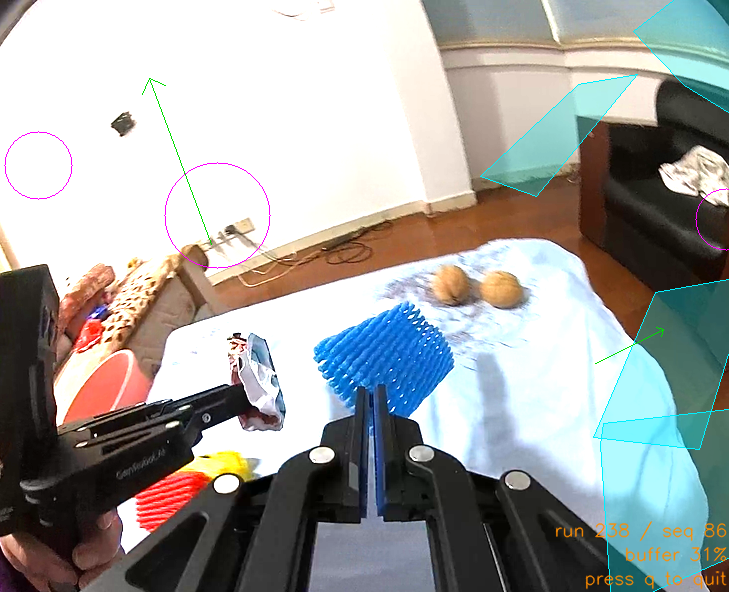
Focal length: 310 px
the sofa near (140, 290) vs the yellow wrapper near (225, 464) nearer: The yellow wrapper
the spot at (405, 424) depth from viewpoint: 9.4 centimeters
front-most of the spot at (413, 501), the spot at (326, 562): The spot at (413, 501)
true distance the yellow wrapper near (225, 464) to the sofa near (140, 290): 76.5 centimeters
